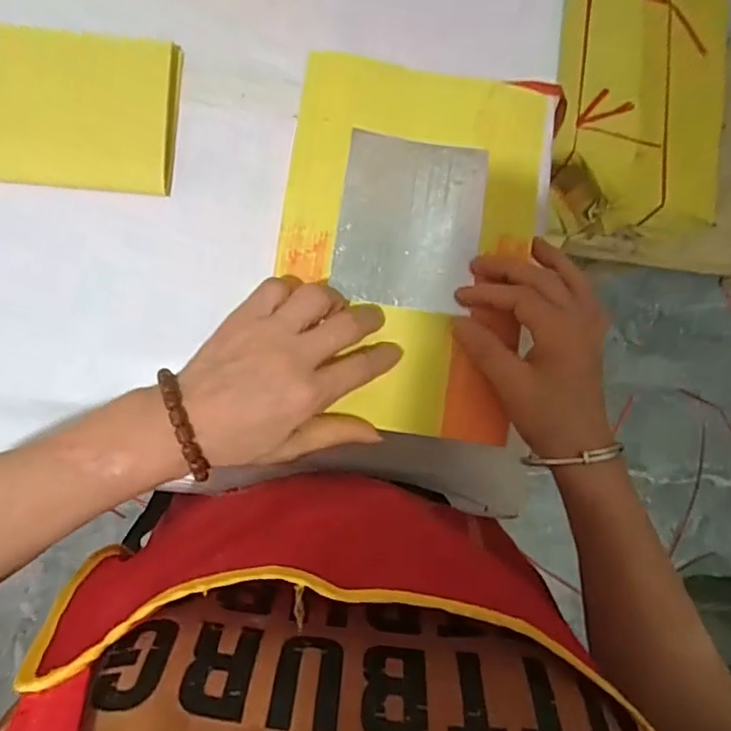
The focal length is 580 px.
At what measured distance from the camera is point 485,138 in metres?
0.361

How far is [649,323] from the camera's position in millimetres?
1401

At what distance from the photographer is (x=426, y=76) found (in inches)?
14.39

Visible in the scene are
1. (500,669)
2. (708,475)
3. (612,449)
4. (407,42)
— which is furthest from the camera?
(708,475)

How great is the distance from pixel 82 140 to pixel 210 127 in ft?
0.349

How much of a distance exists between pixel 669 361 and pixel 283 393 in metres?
1.360

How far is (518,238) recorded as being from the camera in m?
0.360

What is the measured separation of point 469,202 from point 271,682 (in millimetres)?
288

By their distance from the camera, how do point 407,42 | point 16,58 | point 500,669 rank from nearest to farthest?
1. point 500,669
2. point 16,58
3. point 407,42

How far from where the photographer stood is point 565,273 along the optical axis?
1.151ft

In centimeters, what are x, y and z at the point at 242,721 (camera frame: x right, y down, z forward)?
(-3.6, 10.3, 16.7)

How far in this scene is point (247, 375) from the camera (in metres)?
0.290

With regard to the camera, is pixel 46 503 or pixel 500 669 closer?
pixel 500 669

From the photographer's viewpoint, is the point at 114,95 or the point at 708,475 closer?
the point at 114,95

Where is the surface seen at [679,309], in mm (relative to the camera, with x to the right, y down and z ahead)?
(760, -135, 1399)

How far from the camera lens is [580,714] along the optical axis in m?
0.181

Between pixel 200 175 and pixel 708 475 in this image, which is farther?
pixel 708 475

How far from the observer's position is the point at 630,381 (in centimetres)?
140.5

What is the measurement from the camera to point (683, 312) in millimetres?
1397

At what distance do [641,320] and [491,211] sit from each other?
120.0 cm

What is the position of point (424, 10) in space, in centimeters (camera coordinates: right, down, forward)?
(5.1, -30.5, 49.6)

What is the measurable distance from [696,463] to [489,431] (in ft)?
4.243

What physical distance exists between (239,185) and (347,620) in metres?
0.417
